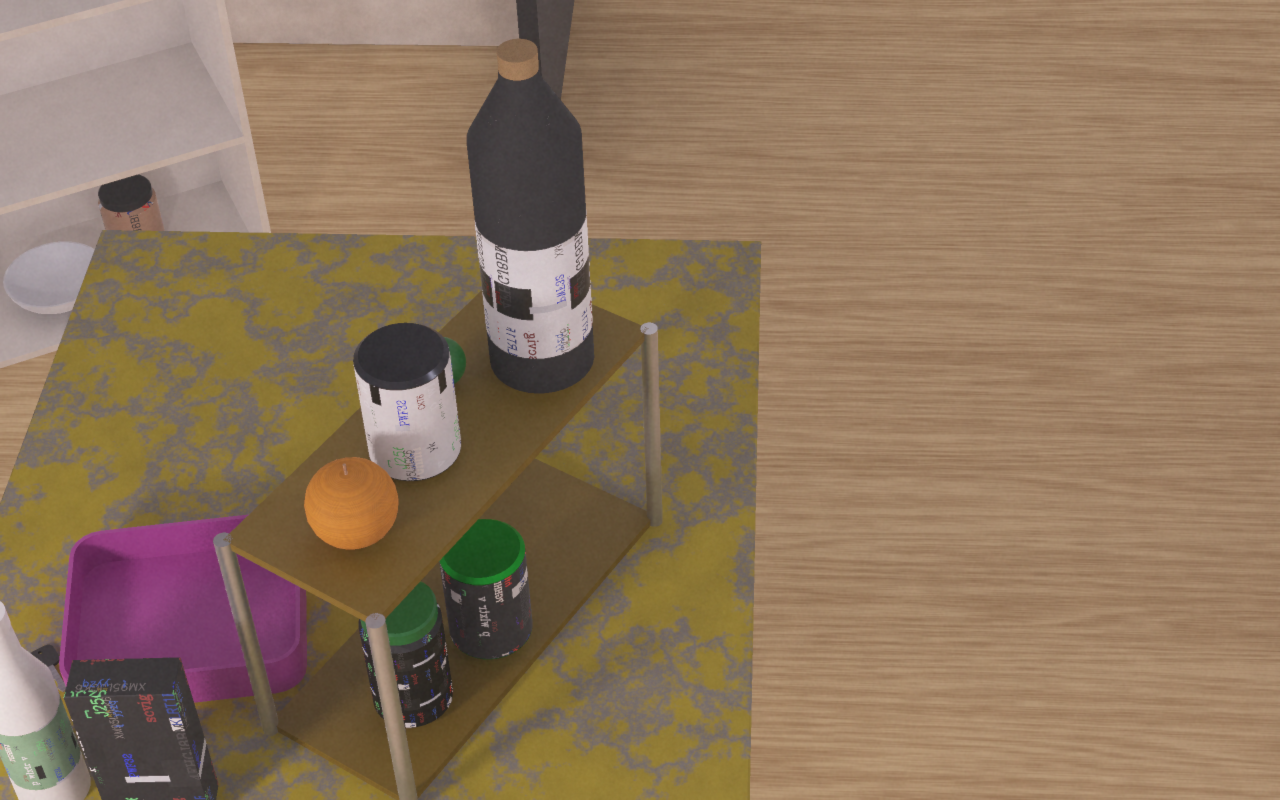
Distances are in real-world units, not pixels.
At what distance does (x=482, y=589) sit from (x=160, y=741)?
290 millimetres

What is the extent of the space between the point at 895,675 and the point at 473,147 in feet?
4.121

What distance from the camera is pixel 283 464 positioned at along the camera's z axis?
1.970 metres

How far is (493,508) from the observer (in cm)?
191.1

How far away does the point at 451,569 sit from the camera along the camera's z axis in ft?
5.629

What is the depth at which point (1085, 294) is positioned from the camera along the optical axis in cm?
306.7

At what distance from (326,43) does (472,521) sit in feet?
7.055

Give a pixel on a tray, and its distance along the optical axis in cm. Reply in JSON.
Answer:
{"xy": [179, 607], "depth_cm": 184.3}

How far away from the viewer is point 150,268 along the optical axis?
217.9 centimetres

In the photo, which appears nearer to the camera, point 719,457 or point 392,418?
point 392,418

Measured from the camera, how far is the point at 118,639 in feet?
5.966

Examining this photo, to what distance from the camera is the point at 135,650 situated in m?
1.809

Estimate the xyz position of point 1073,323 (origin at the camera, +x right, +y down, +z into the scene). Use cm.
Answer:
(64.4, -11.4, 302.3)

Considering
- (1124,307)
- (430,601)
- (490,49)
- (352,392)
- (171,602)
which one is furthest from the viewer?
(490,49)

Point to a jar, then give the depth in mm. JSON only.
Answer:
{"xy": [415, 658], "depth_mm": 1666}

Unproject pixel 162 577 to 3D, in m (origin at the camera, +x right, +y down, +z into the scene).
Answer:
(-0.439, 0.163, 1.868)

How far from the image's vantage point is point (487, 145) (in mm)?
1518

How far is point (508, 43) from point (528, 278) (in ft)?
0.629

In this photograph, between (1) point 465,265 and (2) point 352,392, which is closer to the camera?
(2) point 352,392
